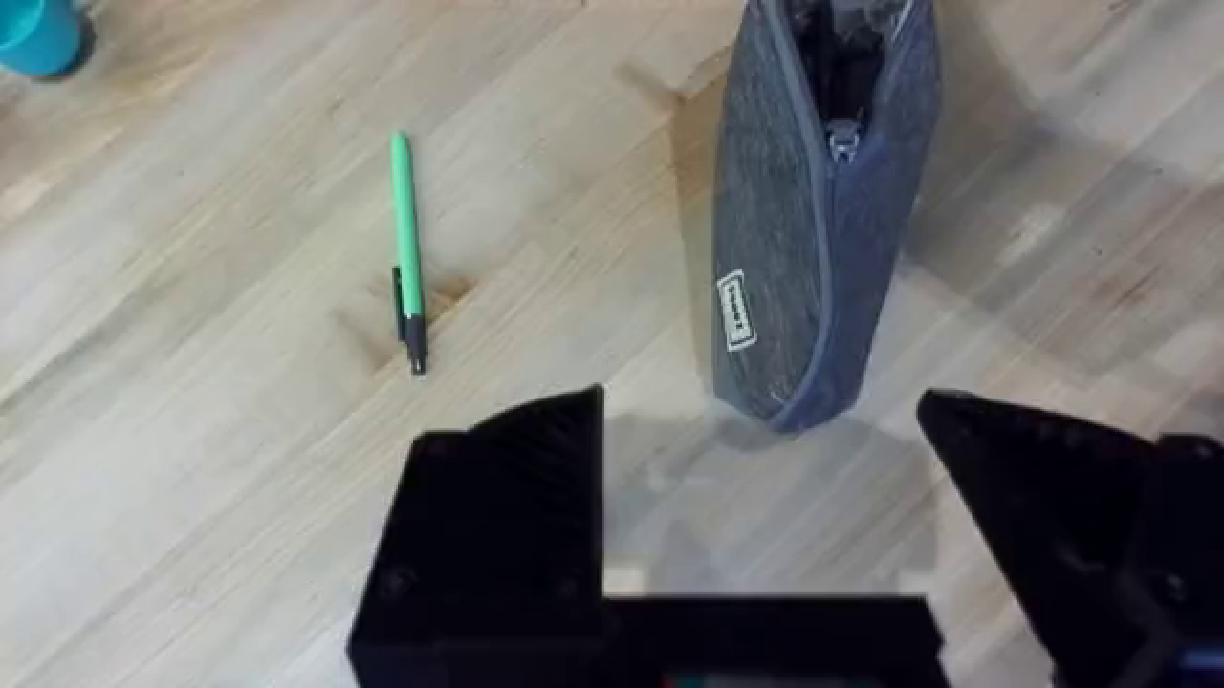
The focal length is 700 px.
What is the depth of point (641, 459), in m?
0.374
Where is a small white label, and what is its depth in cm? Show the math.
Location: (737, 323)
Endpoints: (730, 275), (743, 348)
Size in the image = sqrt((743 - 730)^2 + (348 - 275)^2) = 74 px
True size ≈ 3.7 cm
Distance from the camera = focal length * true size / size in the image = 700 * 3.7 / 74 = 35.0 cm
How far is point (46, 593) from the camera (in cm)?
38.3
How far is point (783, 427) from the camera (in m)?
0.340
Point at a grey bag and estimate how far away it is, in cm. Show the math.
Location: (827, 77)
Endpoints: (716, 200), (904, 221)
Size in the image = sqrt((904 - 716)^2 + (221 - 200)^2) = 189 px
True size ≈ 9.4 cm
Distance from the camera = focal length * true size / size in the image = 700 * 9.4 / 189 = 34.8 cm
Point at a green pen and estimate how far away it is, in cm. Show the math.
Location: (410, 312)
Endpoints: (395, 134), (415, 372)
Size in the image = sqrt((415 - 395)^2 + (372 - 134)^2) = 239 px
True size ≈ 14.3 cm
Distance from the camera = focal length * true size / size in the image = 700 * 14.3 / 239 = 41.9 cm
